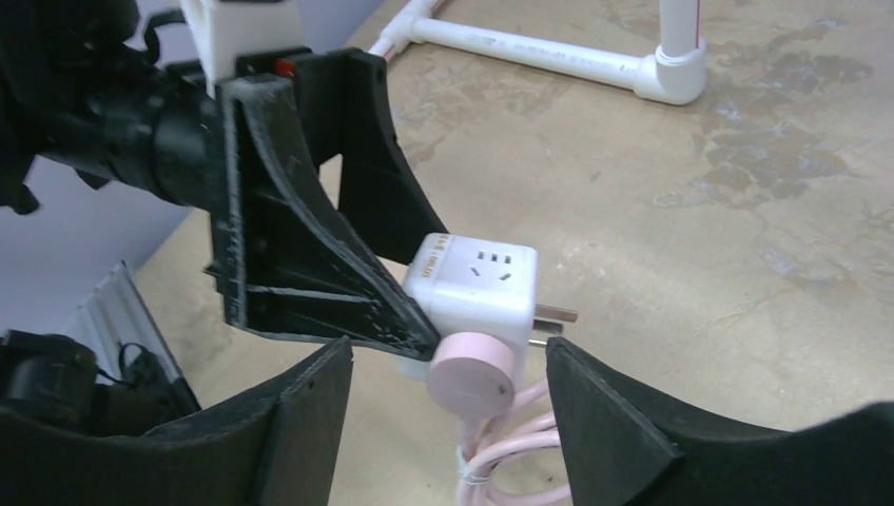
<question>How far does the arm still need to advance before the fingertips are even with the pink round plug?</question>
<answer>0.01 metres</answer>
